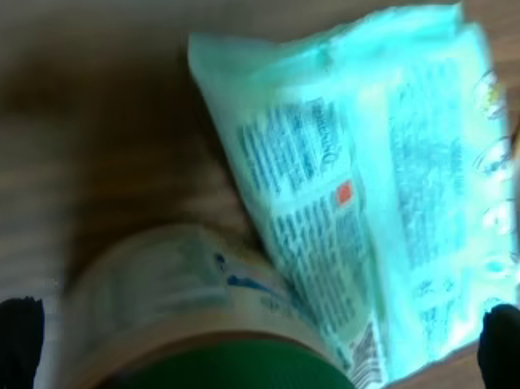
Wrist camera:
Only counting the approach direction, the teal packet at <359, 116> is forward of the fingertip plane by 48 mm.
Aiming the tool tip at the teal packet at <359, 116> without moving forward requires 23 mm to the right and 23 mm up.
